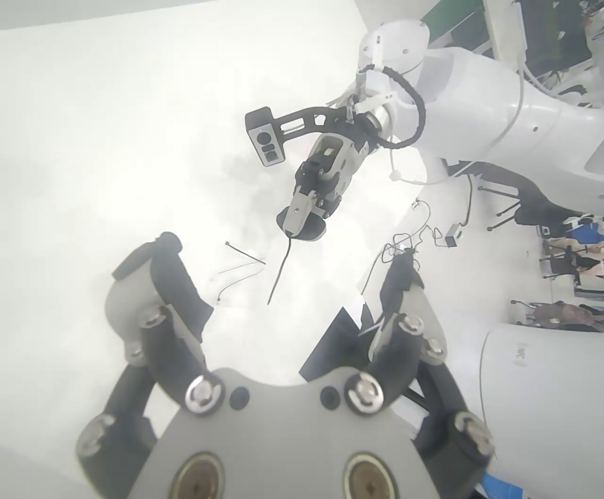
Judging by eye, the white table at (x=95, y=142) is 26.7 cm from the camera.
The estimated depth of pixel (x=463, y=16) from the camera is 167.3 cm.
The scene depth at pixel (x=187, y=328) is 8.3 cm.
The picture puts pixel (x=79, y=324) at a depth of 24.9 cm.
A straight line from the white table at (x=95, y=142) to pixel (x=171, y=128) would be 9.6 cm long.
